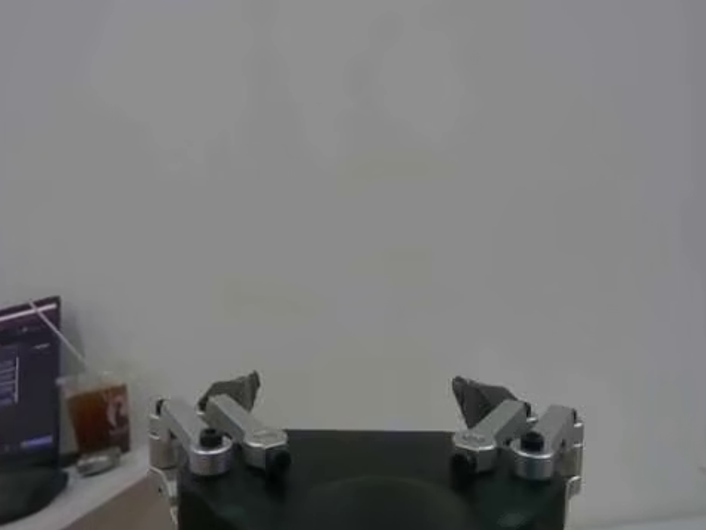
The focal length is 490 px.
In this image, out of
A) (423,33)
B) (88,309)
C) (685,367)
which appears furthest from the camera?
(88,309)

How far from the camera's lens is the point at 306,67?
72.5 cm

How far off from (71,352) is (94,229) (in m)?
0.198

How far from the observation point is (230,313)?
727mm

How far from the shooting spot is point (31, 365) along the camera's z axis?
2.426 feet

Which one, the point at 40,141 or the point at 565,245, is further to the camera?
the point at 40,141

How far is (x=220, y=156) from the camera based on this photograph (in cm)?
74.1

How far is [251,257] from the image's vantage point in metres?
0.725

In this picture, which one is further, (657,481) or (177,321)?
(177,321)

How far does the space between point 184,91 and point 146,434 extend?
0.535 metres

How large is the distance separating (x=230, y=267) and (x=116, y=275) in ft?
0.641

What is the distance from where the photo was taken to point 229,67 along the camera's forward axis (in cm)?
74.5

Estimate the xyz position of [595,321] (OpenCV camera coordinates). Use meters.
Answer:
(0.316, 0.073, 0.644)

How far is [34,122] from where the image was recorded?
80.2cm

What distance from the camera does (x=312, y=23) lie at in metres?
0.726

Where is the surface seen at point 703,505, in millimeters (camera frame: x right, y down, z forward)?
(437, 299, 616)

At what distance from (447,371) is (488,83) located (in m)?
0.401

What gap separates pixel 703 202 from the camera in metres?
0.628

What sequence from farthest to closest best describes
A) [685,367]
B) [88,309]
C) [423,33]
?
[88,309]
[423,33]
[685,367]

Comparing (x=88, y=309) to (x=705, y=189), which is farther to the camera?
(x=88, y=309)

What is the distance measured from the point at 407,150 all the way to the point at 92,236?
0.517 metres

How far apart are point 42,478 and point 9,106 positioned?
0.647 metres

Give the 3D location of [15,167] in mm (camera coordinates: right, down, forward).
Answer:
(-575, -166, 806)
